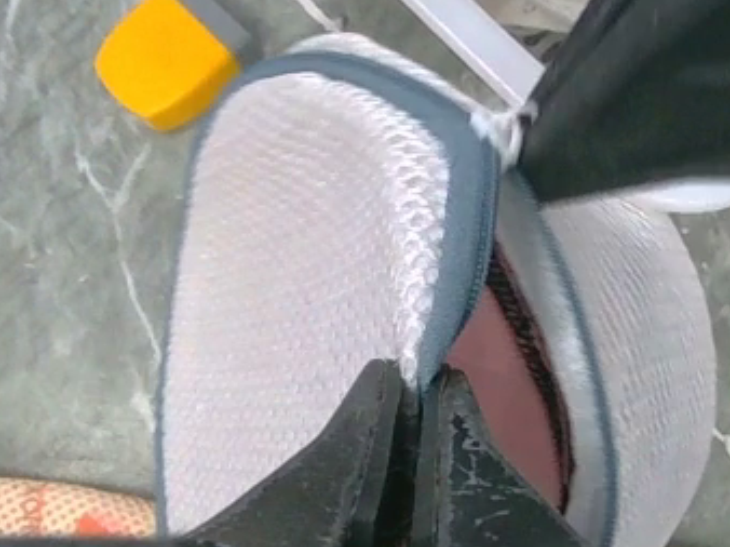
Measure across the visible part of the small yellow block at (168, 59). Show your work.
Physical size ≈ 5.1 cm
Edges: (123, 105), (219, 9)
Size in the image = sqrt((219 - 123)^2 + (105 - 9)^2) = 136 px
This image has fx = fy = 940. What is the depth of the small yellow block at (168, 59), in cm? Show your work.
Depth = focal length * physical size / size in the image = 940 * 5.1 / 136 = 35.2 cm
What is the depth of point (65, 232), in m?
0.354
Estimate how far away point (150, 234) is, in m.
0.352
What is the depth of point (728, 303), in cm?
33.5
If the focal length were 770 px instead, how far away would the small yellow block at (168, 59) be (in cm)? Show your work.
Depth = focal length * physical size / size in the image = 770 * 5.1 / 136 = 28.9 cm
